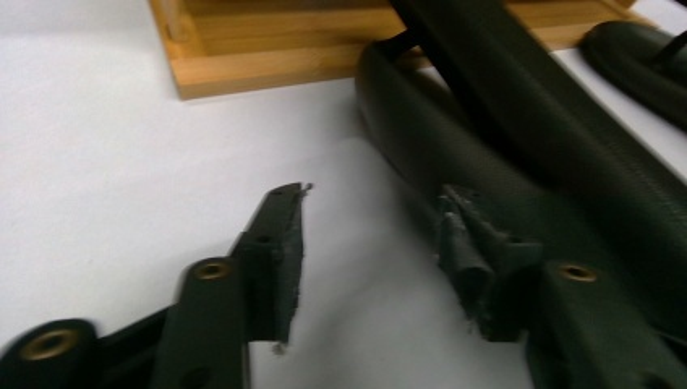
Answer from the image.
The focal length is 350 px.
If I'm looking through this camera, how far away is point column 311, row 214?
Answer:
15.5 centimetres, roughly.
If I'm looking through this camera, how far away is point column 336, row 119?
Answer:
19.4 centimetres, roughly.
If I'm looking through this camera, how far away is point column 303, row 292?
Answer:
13.5 centimetres, roughly.
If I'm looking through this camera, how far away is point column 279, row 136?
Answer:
17.8 centimetres, roughly.
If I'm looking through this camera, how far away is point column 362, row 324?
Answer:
13.2 centimetres, roughly.
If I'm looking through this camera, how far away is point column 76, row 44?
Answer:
18.7 centimetres, roughly.
